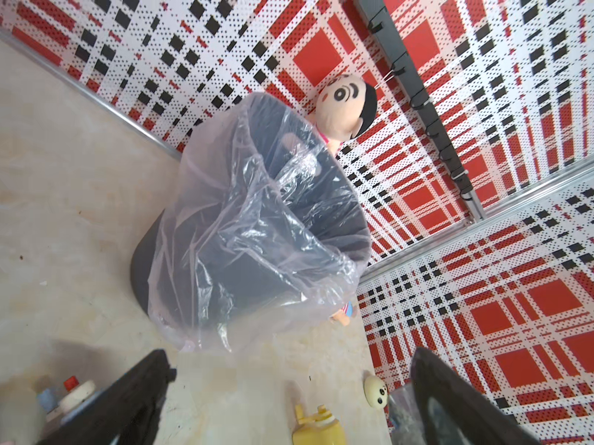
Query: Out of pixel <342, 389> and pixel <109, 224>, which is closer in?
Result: Pixel <109, 224>.
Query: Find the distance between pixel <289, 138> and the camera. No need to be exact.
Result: Roughly 37 cm.
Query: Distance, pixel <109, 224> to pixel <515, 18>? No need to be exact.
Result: Roughly 75 cm.
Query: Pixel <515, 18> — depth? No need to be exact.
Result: Roughly 45 cm.
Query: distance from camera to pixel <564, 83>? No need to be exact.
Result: Roughly 54 cm.
